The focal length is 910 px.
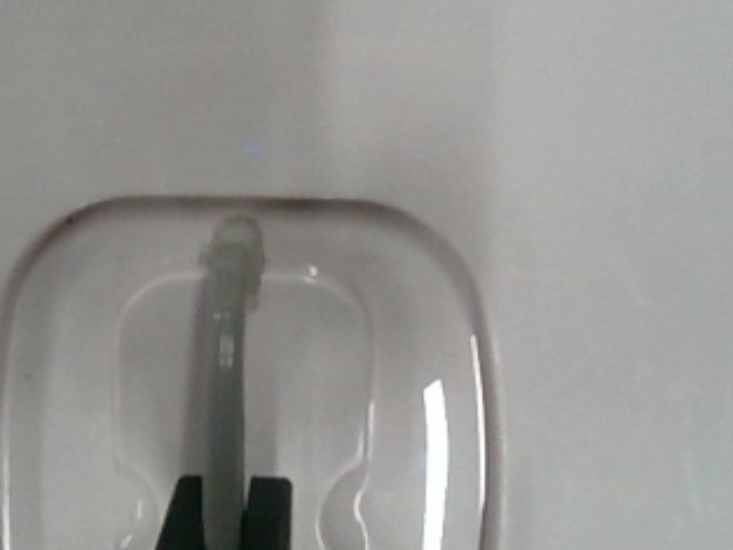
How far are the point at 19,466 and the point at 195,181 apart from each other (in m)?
0.066

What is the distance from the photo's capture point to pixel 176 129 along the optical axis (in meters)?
0.160

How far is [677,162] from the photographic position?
0.171 meters

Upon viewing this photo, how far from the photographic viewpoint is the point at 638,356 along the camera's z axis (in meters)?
0.178

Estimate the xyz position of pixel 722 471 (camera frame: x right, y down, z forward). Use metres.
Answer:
(0.069, 0.038, 0.185)

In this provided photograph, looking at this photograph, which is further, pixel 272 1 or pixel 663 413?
pixel 663 413

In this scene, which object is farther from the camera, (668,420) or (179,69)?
(668,420)

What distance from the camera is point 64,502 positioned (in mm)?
175

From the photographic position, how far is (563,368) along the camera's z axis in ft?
0.577

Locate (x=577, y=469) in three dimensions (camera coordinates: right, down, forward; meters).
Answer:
(0.040, 0.037, 0.180)

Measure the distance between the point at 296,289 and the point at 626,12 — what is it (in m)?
0.078

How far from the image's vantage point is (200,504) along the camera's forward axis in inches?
5.95

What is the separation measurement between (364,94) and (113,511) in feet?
0.307

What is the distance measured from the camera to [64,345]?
169mm

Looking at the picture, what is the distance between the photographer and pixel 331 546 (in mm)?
178

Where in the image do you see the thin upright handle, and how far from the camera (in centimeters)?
(228, 352), 16.3 centimeters
